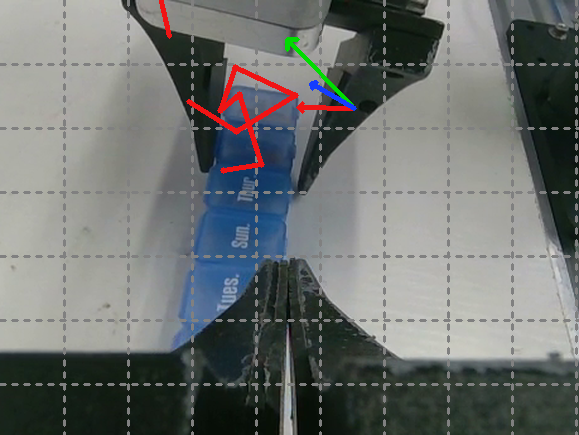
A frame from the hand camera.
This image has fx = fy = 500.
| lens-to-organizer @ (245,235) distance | 21.8 cm. |
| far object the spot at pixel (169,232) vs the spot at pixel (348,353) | The spot at pixel (169,232). |
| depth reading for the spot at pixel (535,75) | 33.3 cm. |
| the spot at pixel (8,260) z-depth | 22.3 cm. |
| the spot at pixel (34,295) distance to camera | 21.5 cm. |
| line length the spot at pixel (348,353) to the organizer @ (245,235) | 14.3 cm. |
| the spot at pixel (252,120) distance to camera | 25.8 cm. |
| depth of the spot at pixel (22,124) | 27.0 cm. |
